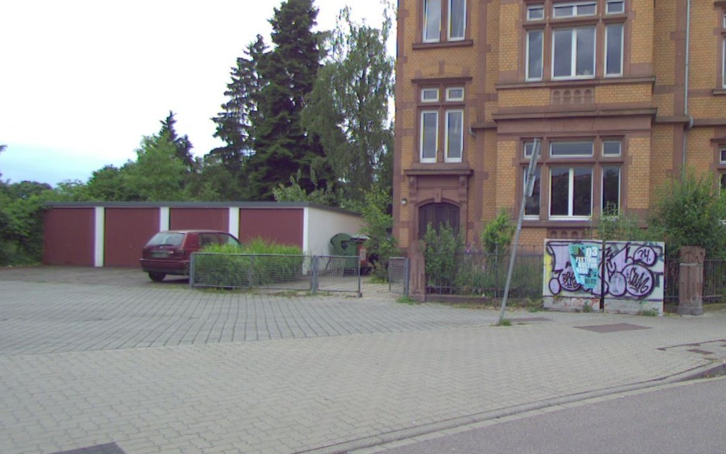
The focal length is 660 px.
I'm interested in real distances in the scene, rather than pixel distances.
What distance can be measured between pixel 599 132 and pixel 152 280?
13.0m

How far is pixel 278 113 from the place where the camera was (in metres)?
50.5

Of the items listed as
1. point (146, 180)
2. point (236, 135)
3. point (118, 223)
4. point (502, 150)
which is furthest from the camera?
point (236, 135)

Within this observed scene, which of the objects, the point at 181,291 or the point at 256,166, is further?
the point at 256,166

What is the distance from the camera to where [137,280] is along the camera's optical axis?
1936cm

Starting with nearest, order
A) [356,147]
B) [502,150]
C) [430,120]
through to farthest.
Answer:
[502,150] < [430,120] < [356,147]

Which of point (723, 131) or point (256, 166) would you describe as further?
point (256, 166)

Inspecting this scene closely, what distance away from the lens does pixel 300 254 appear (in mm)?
20333

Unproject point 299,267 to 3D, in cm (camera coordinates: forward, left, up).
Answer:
(2039, 188, -119)

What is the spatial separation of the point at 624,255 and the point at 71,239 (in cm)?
2094

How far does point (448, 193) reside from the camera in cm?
2050

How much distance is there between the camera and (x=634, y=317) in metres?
11.7

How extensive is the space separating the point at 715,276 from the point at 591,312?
3.16 metres

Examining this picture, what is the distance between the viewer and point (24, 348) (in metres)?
8.20

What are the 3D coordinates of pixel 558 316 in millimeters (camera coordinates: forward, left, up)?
(11858, -3629, -1598)

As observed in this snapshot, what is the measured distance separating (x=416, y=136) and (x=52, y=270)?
43.5 feet

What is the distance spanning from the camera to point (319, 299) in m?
14.9

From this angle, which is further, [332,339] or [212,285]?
[212,285]

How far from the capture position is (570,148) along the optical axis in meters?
17.8

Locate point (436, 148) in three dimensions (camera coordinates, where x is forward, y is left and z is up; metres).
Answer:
(20.89, -2.36, 2.40)

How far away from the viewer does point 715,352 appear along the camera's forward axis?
8.21 metres

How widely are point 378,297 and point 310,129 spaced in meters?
26.5

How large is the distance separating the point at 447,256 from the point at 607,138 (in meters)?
6.35
